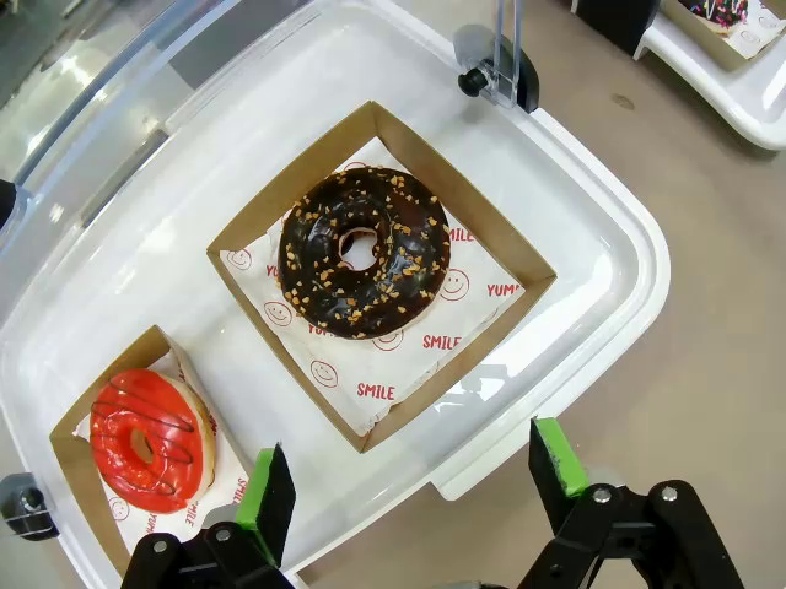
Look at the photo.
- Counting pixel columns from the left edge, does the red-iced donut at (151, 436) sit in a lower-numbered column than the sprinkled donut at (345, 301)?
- yes
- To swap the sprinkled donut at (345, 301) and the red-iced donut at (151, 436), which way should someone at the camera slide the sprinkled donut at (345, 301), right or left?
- left
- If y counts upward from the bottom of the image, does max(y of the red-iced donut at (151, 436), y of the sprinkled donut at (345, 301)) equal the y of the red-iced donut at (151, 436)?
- no
